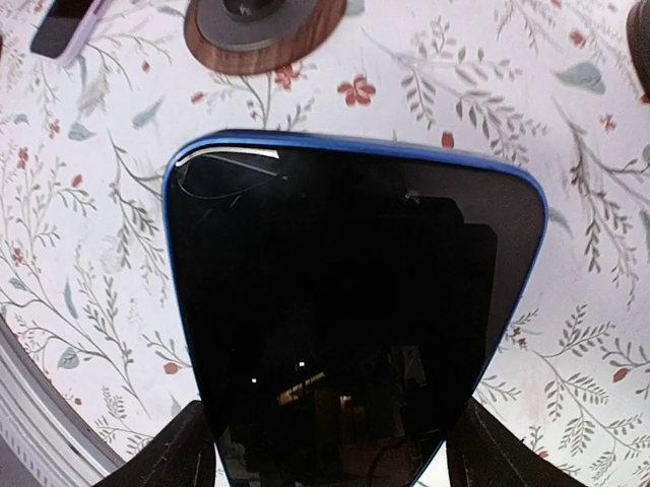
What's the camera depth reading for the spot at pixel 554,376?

0.138 m

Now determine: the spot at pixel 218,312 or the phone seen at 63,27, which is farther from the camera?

the phone seen at 63,27

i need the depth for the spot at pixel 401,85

0.148 m

